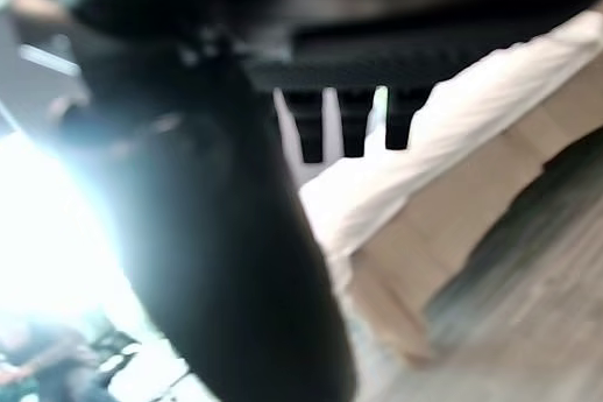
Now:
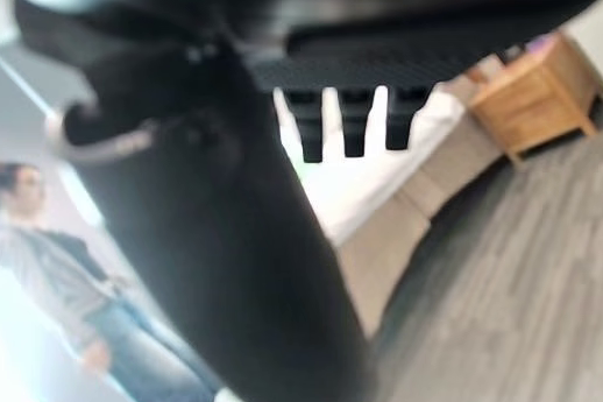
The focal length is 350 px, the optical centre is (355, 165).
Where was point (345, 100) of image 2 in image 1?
on the gripper
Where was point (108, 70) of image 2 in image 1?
on the gripper
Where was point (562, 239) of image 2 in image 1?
out of view
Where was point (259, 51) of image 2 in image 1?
on the gripper
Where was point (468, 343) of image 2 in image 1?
[568, 304]
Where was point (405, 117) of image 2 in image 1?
on the gripper
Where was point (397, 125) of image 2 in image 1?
on the gripper
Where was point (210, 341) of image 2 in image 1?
on the gripper
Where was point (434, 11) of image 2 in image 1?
on the gripper
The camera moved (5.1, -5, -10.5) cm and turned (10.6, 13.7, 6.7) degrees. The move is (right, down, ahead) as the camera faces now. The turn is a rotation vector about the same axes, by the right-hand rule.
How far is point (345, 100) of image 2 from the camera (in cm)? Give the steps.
In image 1: it moves with the camera, so can't triangulate
Depth by eye ≈ 12.4 cm
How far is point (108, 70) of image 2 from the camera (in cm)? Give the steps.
In image 1: it moves with the camera, so can't triangulate
Depth by eye ≈ 5.8 cm
